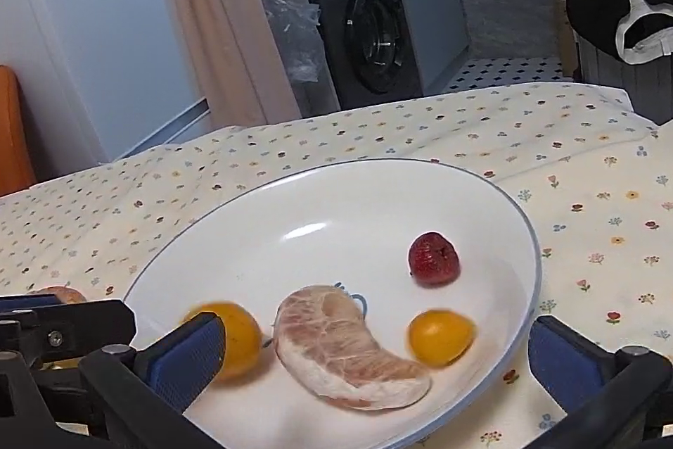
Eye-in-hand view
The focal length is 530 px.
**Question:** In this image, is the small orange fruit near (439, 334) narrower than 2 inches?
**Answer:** Yes

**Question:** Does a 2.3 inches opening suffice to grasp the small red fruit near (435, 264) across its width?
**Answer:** Yes

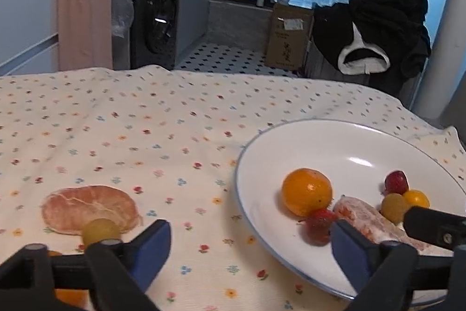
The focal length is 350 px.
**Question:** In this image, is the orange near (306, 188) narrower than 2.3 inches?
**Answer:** Yes

